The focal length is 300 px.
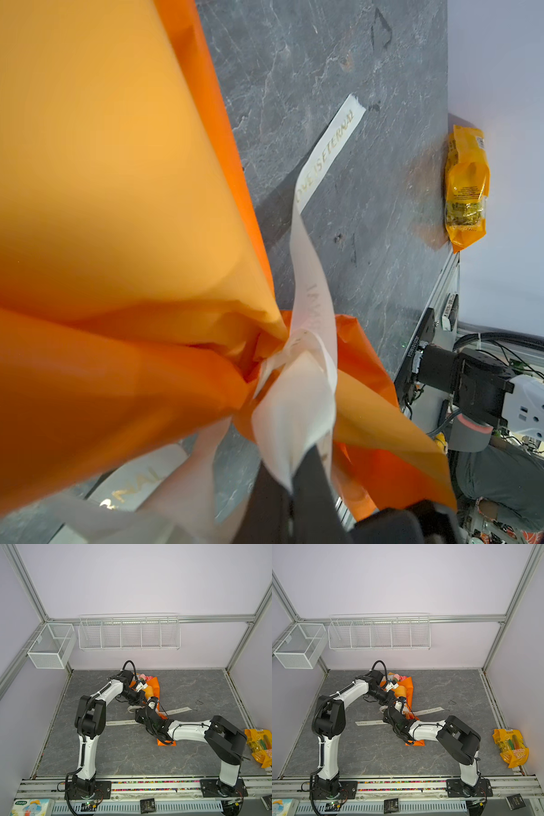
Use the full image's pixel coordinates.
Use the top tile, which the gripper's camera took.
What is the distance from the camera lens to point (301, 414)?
90 mm

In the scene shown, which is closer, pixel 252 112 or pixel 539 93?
pixel 252 112

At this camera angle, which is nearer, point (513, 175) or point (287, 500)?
point (287, 500)

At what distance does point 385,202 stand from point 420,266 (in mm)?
189

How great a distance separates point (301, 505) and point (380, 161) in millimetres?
321

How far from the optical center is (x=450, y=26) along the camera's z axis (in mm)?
477

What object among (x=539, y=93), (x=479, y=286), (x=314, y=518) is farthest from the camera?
(x=479, y=286)

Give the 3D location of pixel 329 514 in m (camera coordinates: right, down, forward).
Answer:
(0.012, 0.045, 0.062)

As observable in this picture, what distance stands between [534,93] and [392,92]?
1.133 feet

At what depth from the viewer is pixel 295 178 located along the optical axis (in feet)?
0.729

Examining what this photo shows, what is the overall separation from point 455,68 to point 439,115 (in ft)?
0.452

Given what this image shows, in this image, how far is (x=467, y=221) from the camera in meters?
0.528

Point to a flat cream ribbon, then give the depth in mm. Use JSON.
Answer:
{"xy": [333, 141], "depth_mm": 252}

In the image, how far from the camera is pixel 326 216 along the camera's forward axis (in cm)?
25.9

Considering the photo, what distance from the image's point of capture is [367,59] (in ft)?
0.900

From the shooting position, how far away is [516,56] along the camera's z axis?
0.460m

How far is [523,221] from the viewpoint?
593 mm

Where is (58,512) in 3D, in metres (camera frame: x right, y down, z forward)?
(-0.090, 0.095, 0.134)
